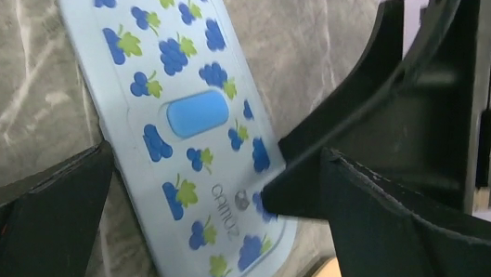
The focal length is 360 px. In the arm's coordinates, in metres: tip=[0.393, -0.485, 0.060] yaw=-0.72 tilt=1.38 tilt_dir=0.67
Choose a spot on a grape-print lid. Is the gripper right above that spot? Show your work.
Grape-print lid: at (185, 122)
Going straight down, the gripper lands at: (174, 168)
Offset right in the picture ≈ 0.003 m
Offset up in the picture ≈ 0.024 m
Picture right, in the arm's axes = (cos(yaw), sin(yaw)) = (cos(-0.72), sin(-0.72)) = (0.752, -0.659)
Picture up, in the arm's axes = (-sin(yaw), cos(yaw)) = (0.659, 0.752)
Move = offset right × picture right + offset up × picture up = 0.003 × (0.752, -0.659) + 0.024 × (0.659, 0.752) = (0.018, 0.016) m
Target = tip + move = (0.393, -0.485) + (0.018, 0.016) = (0.411, -0.469) m
Length of the move = √(0.018² + 0.016²) = 0.024 m
Lined up (within 0.02 m)? 0.024 ≥ 0.02, so no
